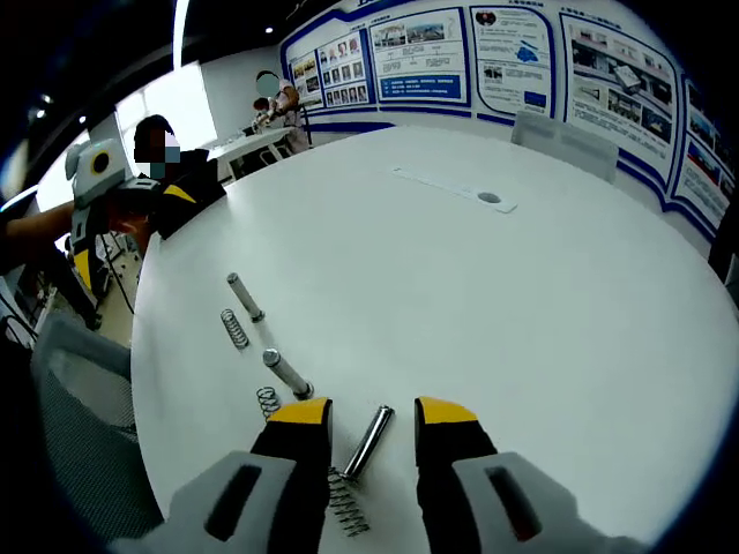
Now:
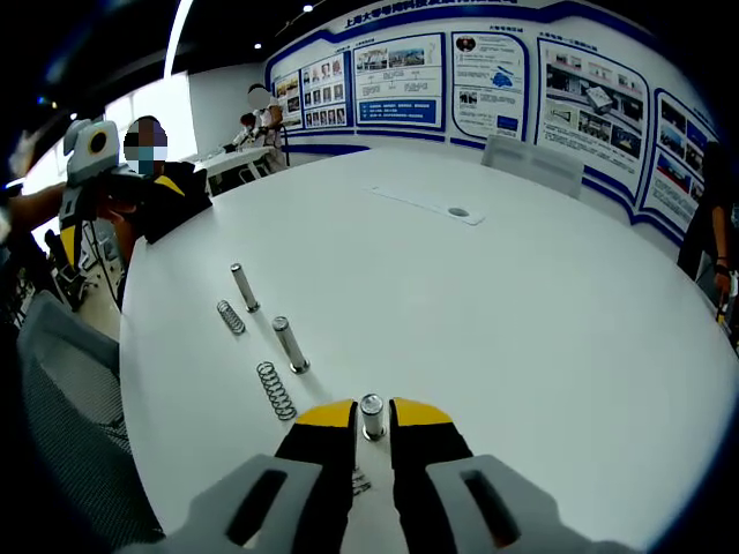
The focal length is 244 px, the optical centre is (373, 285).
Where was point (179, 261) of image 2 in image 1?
[190, 259]
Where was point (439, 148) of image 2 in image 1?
[466, 124]
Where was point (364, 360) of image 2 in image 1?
[372, 385]
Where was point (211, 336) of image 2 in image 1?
[216, 347]
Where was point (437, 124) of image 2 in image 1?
[462, 99]
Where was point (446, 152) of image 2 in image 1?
[473, 129]
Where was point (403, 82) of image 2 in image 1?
[424, 57]
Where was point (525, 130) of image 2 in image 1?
[554, 107]
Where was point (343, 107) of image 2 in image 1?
[364, 85]
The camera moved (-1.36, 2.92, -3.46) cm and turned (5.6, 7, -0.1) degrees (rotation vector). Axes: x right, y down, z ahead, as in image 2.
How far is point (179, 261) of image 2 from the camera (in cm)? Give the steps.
Same point in image 1: (190, 259)
Lens distortion: too large to triangulate
Depth by eye ≈ 34.4 cm
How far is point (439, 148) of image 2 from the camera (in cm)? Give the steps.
Same point in image 1: (466, 124)
Lens distortion: too large to triangulate
Depth by eye ≈ 200.6 cm
